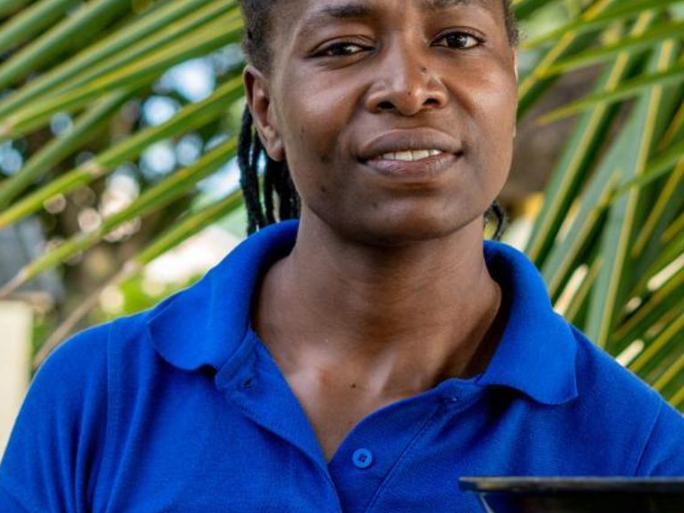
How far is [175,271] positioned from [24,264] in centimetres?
118

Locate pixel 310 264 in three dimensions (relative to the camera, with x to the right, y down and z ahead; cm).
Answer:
(-3, 1, 169)

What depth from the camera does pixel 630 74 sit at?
2467 millimetres

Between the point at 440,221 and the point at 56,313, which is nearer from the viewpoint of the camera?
the point at 440,221

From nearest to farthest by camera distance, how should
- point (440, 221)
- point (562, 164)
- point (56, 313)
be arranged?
point (440, 221)
point (562, 164)
point (56, 313)

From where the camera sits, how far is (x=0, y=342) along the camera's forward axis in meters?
14.1

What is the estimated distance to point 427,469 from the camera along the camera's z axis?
5.18 feet

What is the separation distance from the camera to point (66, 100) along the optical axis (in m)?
2.15

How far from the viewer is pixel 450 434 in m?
1.60

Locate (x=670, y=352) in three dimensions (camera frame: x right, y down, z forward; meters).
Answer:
(0.36, 0.11, 2.22)

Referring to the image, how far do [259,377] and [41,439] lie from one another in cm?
18

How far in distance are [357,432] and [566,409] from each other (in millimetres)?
174

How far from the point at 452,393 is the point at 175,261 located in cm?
1467

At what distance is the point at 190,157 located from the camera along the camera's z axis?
39.0 feet

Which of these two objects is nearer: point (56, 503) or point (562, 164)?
point (56, 503)

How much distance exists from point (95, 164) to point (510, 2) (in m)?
0.65

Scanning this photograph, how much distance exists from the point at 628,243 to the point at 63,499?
849mm

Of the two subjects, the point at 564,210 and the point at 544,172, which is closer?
the point at 564,210

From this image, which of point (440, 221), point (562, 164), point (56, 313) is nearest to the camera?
point (440, 221)

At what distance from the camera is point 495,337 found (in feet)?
5.59

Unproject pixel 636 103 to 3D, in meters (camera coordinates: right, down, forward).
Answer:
(0.36, -0.19, 2.48)

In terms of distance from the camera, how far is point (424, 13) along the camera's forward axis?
5.15ft

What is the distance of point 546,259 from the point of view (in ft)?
7.80
